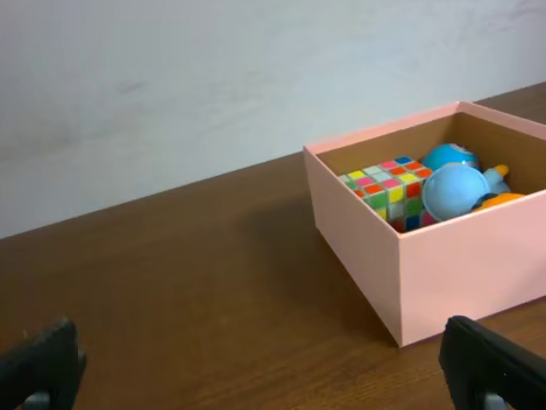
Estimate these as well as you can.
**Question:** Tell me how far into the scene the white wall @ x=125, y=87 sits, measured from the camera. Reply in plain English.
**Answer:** In this image, the depth of the white wall @ x=125, y=87 is roughly 53.5 cm.

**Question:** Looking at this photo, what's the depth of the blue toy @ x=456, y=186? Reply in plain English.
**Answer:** From the lens, the blue toy @ x=456, y=186 is about 33.0 cm away.

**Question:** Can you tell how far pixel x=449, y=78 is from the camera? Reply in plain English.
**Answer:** The camera sees pixel x=449, y=78 at a depth of 65.1 cm.

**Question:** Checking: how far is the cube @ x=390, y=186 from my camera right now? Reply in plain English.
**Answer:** The cube @ x=390, y=186 lies at roughly 37.3 cm from the camera.

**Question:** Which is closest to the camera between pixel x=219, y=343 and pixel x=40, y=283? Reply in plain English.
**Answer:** The nearer to the camera, of pixel x=219, y=343 and pixel x=40, y=283, is pixel x=219, y=343.

